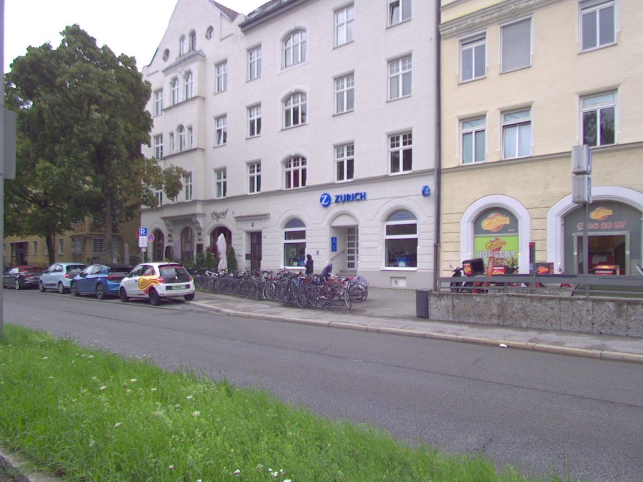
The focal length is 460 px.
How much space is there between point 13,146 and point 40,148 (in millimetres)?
22429

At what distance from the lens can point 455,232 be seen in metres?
20.0

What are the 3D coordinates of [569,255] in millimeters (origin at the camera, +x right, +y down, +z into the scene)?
(9298, 525, 17552)

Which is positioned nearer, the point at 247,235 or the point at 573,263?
the point at 573,263

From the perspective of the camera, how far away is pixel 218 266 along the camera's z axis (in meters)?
27.9

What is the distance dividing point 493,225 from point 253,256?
1537 cm

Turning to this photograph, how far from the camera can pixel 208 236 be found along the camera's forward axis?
103 ft

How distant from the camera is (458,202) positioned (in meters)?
20.0

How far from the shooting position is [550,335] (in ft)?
30.9

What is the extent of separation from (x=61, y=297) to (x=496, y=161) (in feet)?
70.0

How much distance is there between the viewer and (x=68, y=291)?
2188 centimetres

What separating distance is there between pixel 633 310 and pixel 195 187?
1075 inches

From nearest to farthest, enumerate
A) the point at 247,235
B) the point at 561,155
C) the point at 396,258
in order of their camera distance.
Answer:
the point at 561,155 < the point at 396,258 < the point at 247,235

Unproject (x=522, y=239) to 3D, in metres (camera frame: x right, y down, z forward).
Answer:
(7.85, -0.06, 18.25)

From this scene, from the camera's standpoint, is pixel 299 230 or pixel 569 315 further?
pixel 299 230

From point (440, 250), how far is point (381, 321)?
940cm

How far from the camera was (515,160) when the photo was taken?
1839cm

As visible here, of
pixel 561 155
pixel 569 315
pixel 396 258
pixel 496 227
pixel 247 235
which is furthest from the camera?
pixel 247 235

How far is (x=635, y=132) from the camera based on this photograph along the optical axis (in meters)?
16.1

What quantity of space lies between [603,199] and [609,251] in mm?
5306

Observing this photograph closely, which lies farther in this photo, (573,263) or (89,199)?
(89,199)

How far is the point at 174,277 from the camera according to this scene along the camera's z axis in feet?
56.4

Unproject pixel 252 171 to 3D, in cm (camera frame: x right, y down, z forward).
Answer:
(-433, -423, 2904)
